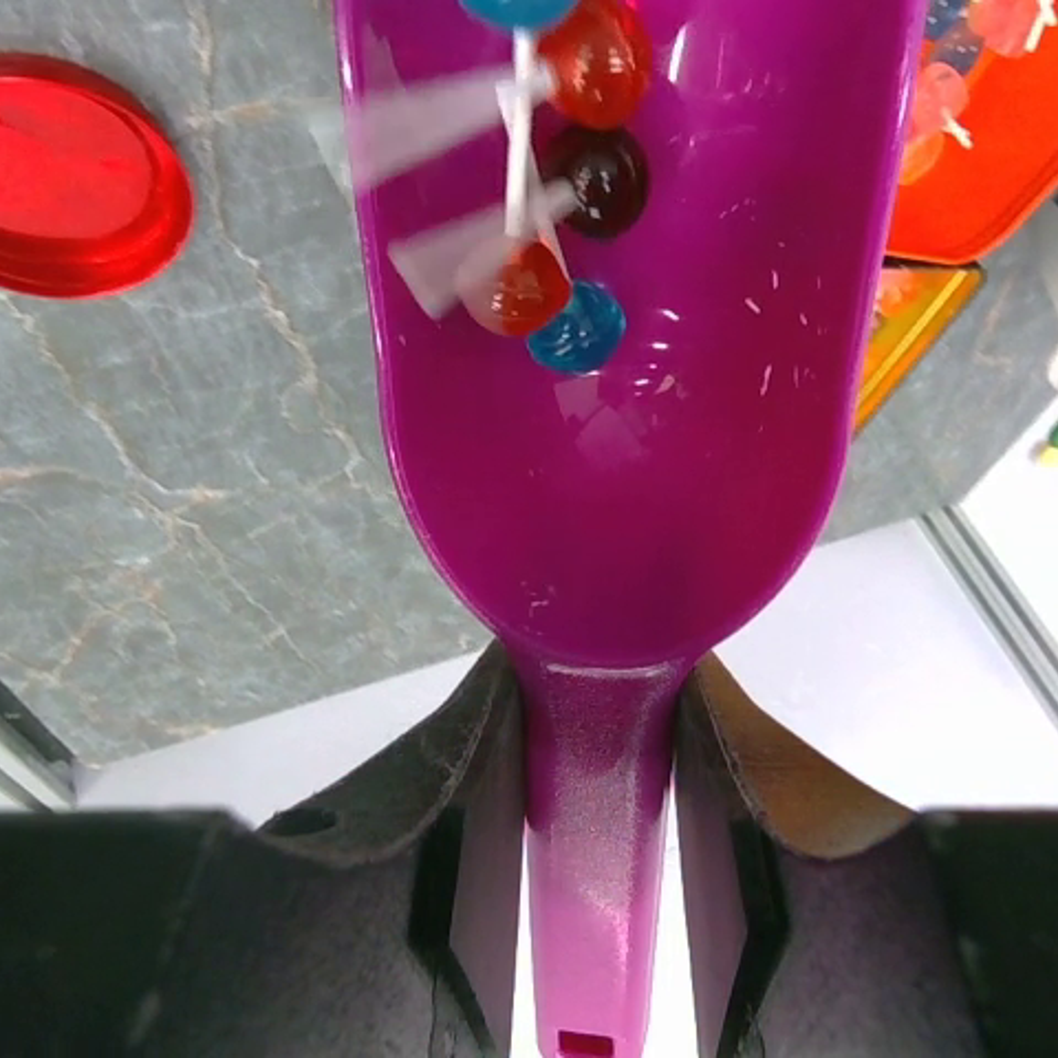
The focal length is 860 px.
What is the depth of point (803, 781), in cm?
8.3
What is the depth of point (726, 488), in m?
0.112
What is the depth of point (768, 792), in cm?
8.0
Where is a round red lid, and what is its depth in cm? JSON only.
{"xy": [51, 188], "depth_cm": 22.6}
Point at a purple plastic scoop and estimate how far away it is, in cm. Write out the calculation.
Pixel: (613, 512)
Edges: (393, 468), (812, 542)
Apparent size = √((812 − 393)² + (542 − 468)²) = 425 px
Physical size ≈ 5.4 cm
Depth = focal length × physical size / apparent size = 860 × 5.4 / 425 = 10.9 cm
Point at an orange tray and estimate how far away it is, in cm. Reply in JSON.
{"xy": [1041, 109], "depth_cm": 31.4}
